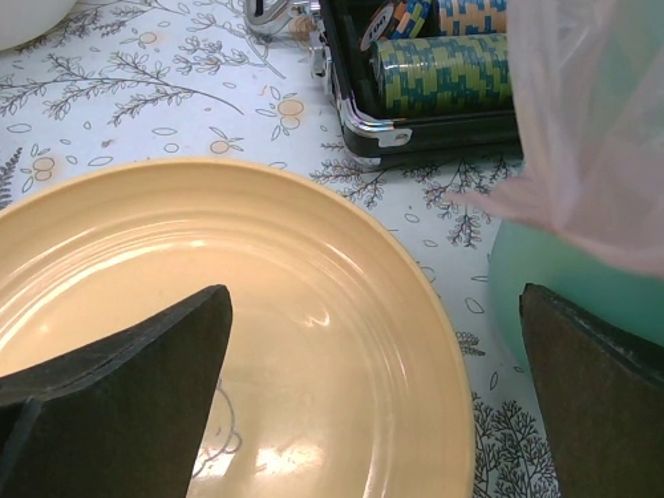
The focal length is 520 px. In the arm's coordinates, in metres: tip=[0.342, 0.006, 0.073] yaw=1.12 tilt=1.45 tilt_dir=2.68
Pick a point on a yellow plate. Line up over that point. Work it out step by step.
Yellow plate: pixel (339, 437)
Going straight down, the gripper lands at: (362, 361)
Gap right in the picture ≈ -0.007 m
Gap up in the picture ≈ -0.027 m
Picture right, in the arm's axes = (cos(yaw), sin(yaw)) = (cos(1.12), sin(1.12)) = (0.436, 0.900)
Picture up, in the arm's axes = (-sin(yaw), cos(yaw)) = (-0.900, 0.436)
Move = gap right × picture right + gap up × picture up = -0.007 × (0.436, 0.900) + (-0.027) × (-0.900, 0.436) = (0.021, -0.018) m
Target = tip + move = (0.342, 0.006) + (0.021, -0.018) = (0.363, -0.012) m
Distance to move = √(0.021² + (-0.018)²) = 0.028 m
Lined up to begin with (within 0.02 m)? 0.028 ≥ 0.02, so no
